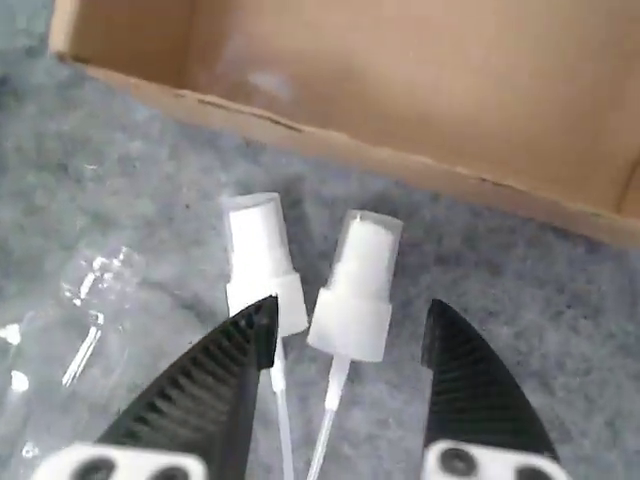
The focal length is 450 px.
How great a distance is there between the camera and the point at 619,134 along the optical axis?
14.1 centimetres

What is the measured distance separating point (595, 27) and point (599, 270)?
7.6cm

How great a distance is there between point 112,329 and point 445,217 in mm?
120

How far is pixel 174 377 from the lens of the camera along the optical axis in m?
0.095

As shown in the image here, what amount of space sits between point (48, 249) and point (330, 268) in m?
0.099

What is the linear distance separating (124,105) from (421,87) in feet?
0.325

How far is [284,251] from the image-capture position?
145mm

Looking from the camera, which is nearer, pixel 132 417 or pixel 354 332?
pixel 132 417

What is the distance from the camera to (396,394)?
0.149 metres

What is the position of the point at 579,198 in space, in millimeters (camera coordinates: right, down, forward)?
(79, -13, 143)

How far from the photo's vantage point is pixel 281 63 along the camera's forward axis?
0.498 feet

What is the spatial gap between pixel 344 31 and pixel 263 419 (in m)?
0.133

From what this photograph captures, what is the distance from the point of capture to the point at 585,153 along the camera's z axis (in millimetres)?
143

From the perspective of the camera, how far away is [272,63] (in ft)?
0.499

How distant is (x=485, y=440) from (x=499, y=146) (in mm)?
96

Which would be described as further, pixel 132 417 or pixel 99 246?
pixel 99 246

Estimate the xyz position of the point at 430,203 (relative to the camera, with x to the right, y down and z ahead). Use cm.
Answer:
(3.3, -1.2, 14.5)

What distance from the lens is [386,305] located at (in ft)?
0.451

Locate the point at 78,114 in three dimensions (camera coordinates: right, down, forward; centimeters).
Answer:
(-8.5, -4.3, 15.4)

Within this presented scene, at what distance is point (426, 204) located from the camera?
0.475 ft
